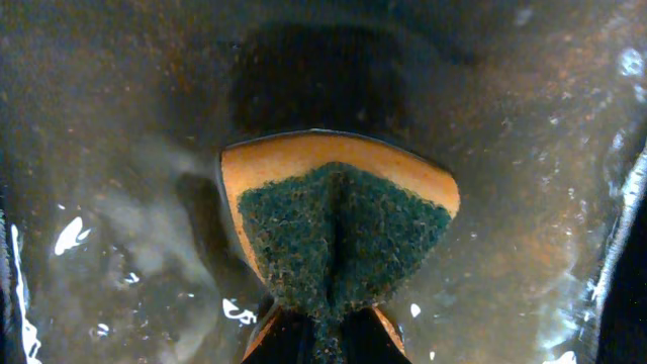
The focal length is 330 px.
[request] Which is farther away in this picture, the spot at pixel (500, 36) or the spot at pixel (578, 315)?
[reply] The spot at pixel (578, 315)
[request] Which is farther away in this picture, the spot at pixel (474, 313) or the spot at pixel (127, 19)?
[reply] The spot at pixel (474, 313)
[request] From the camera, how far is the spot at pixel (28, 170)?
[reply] 0.082 m
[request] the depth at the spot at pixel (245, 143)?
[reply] 0.084 m
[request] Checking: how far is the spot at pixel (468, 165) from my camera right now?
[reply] 0.090 m
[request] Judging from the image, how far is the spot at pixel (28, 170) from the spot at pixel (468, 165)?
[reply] 0.115 m
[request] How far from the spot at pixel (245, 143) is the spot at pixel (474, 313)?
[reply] 0.089 m
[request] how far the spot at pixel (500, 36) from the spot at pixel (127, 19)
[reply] 0.089 m
